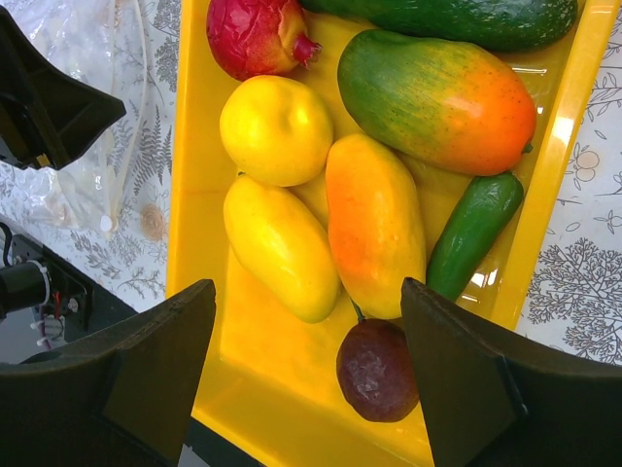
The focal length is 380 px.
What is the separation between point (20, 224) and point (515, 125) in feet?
2.15

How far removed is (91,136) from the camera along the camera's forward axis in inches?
11.55

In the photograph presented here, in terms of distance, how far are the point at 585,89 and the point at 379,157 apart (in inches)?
3.96

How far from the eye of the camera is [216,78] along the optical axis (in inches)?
11.17

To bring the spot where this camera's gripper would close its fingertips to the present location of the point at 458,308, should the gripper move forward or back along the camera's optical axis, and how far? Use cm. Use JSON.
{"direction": "back", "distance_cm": 4.0}

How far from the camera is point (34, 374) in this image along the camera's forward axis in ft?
0.17

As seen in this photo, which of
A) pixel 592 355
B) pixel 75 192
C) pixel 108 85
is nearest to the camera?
pixel 592 355

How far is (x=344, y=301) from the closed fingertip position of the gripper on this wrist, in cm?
15.4

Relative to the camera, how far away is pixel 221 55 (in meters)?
0.25

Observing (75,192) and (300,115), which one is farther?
(75,192)

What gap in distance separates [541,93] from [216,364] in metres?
0.34

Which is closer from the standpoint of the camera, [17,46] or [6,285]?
[17,46]

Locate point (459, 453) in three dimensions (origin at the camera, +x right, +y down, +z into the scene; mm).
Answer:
(36, 52, 92)

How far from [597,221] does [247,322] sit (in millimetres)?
275

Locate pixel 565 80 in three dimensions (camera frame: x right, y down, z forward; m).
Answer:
(0.107, -0.066, 0.158)

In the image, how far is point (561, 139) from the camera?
16.2 cm

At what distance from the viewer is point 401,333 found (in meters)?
0.25

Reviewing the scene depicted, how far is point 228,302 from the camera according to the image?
14.20 inches

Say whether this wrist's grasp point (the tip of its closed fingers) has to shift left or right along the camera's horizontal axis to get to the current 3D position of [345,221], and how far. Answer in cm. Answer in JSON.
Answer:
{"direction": "right", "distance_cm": 2.2}

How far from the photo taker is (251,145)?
0.770ft

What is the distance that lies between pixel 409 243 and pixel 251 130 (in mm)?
116

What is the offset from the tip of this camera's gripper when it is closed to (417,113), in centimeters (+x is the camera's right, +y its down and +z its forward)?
(5.5, -8.2, 4.3)

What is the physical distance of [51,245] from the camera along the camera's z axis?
1.721 feet

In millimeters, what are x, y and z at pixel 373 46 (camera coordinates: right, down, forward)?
(35, -106, 211)

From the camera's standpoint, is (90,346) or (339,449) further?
(339,449)

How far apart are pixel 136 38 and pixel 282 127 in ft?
0.81

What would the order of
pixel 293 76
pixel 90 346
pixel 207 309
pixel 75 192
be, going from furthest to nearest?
pixel 75 192 → pixel 293 76 → pixel 207 309 → pixel 90 346
